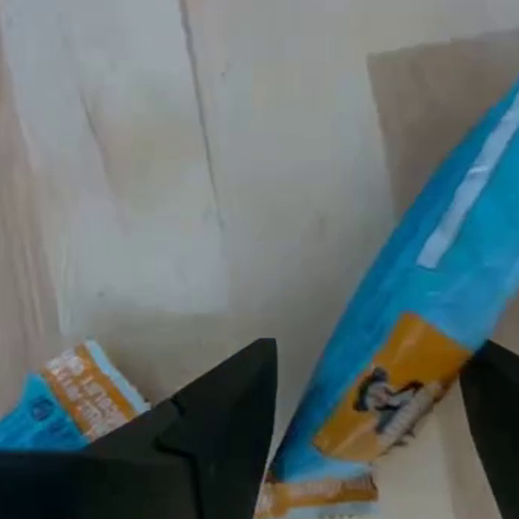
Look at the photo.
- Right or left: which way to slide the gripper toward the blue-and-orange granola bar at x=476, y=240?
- Right!
